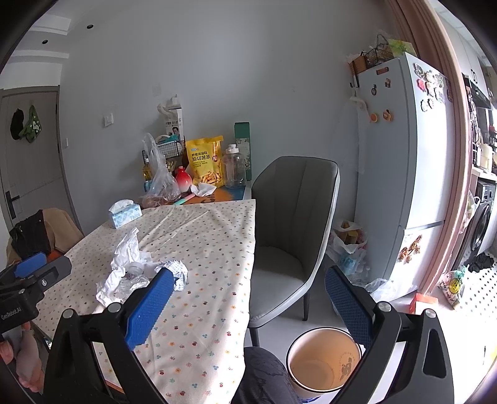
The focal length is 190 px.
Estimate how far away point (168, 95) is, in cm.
102.1
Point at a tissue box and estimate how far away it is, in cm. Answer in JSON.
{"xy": [132, 212], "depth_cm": 69.6}
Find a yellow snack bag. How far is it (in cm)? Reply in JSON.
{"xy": [204, 152], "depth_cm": 96.7}
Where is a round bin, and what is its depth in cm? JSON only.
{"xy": [323, 356], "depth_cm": 55.9}
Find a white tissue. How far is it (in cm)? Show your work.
Position in the image: (202, 190)
Edges: (190, 189), (215, 189)
Apparent size = 215 − 190 = 25 px
Actual size ≈ 13.2 cm
Depth = focal length × actual size / apparent size = 190 × 13.2 / 25 = 100.3 cm
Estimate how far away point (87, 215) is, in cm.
141.9
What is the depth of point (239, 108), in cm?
105.5
